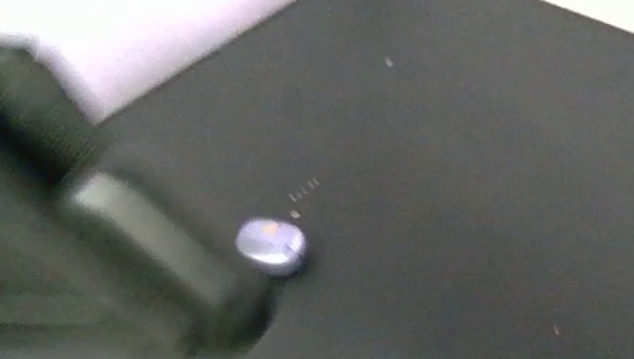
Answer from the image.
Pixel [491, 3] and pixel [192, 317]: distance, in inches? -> 25.9
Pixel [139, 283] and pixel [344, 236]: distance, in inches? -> 14.5
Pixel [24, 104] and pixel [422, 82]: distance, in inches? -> 19.9
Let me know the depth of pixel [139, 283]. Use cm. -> 15.8
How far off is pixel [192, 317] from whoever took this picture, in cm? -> 16.0
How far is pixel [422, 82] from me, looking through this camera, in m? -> 0.644
